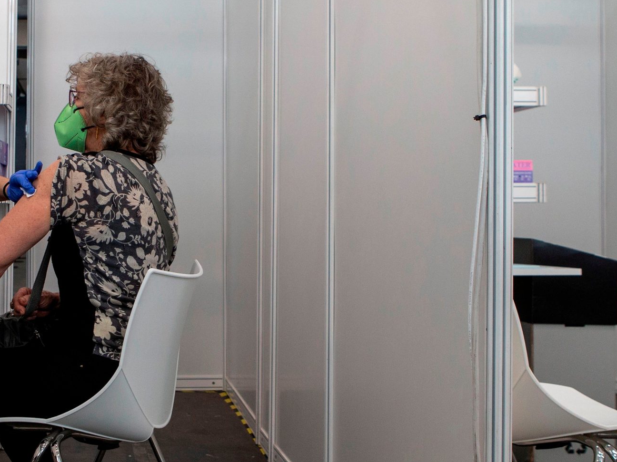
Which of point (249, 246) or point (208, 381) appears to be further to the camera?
point (208, 381)

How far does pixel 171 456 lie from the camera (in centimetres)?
297

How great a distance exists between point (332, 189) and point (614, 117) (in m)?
1.97

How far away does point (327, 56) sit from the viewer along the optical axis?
2.33 metres

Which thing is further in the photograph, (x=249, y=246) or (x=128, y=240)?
(x=249, y=246)

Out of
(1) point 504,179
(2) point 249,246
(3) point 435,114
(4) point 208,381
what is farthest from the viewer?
(4) point 208,381

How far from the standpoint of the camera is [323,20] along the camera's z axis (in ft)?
7.80

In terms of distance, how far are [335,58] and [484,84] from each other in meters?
0.96

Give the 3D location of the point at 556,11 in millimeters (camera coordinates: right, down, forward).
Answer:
(1071, -961, 3465)

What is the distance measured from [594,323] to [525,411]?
54.5 inches

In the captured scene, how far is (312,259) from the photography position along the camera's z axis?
2.47 m

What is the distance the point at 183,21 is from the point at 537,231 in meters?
2.25

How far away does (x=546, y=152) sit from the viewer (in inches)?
144

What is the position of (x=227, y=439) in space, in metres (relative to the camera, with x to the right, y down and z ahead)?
(-0.36, 0.93, 3.28)

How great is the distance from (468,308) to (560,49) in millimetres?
2455

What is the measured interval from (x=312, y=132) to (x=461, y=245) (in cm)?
112

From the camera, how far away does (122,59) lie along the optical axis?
6.08 feet

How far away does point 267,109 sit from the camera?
3140mm

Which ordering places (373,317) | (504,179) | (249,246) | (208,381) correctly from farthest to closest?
(208,381) → (249,246) → (373,317) → (504,179)

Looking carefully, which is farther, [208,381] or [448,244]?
[208,381]

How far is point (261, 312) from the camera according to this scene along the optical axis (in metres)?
3.24

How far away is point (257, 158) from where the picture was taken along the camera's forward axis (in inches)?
132

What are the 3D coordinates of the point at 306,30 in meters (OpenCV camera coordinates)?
(-0.01, -0.68, 2.58)
